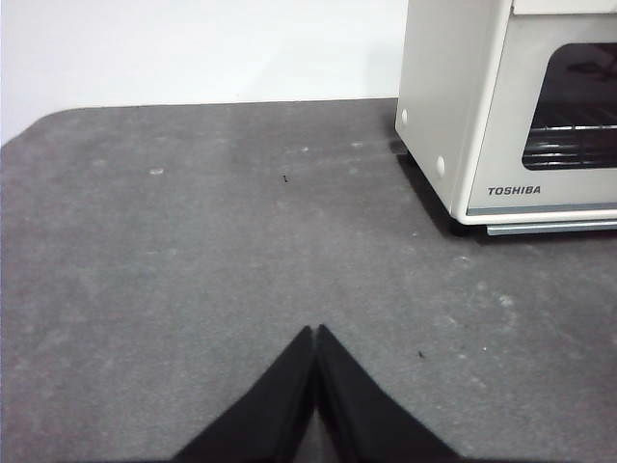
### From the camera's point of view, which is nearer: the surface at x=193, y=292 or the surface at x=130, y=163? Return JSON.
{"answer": "surface at x=193, y=292"}

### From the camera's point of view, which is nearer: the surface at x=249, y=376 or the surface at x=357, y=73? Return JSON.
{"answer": "surface at x=249, y=376"}

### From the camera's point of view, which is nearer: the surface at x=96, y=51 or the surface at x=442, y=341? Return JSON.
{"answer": "surface at x=442, y=341"}

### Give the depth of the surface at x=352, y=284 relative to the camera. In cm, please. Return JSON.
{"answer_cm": 32.7}

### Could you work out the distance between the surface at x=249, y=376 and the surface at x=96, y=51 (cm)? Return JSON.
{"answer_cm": 59.4}

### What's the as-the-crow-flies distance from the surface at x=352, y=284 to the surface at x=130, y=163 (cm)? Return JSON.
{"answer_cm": 32.2}

